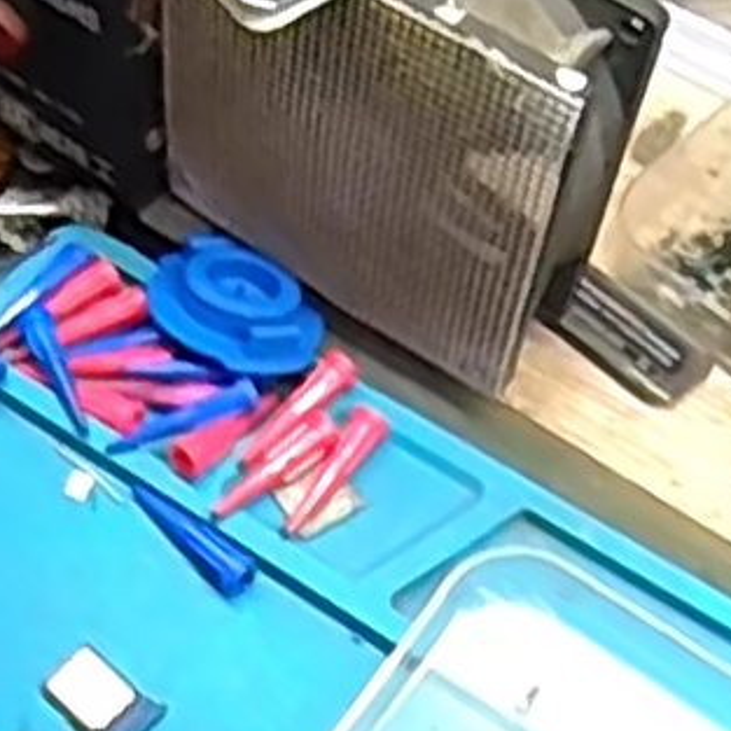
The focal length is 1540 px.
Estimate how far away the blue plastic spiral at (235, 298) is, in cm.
29.3
